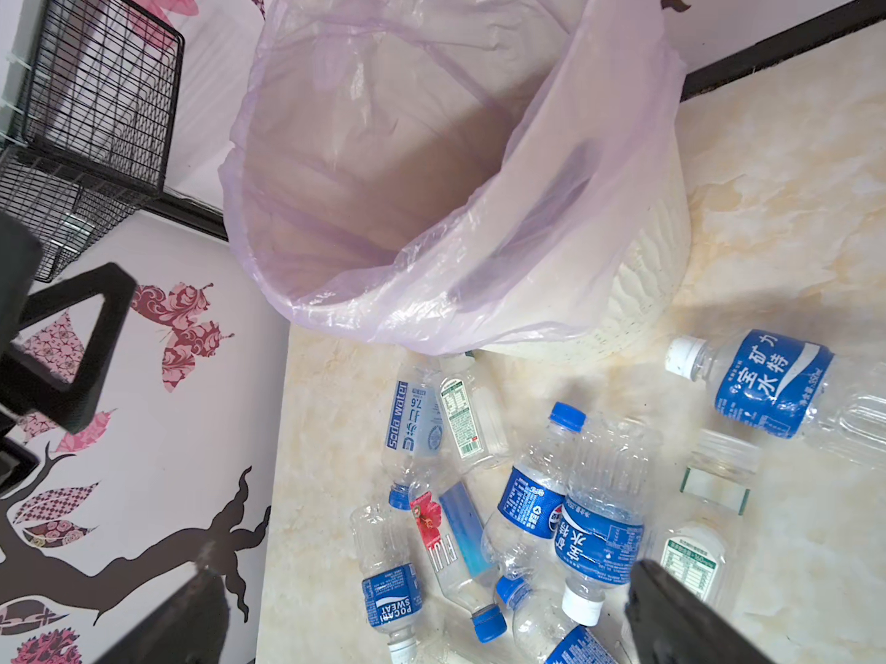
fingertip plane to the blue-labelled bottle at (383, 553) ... 27.3 centimetres
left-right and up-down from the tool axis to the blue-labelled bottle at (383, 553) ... 4.6 centimetres to the left, then 33.3 centimetres down
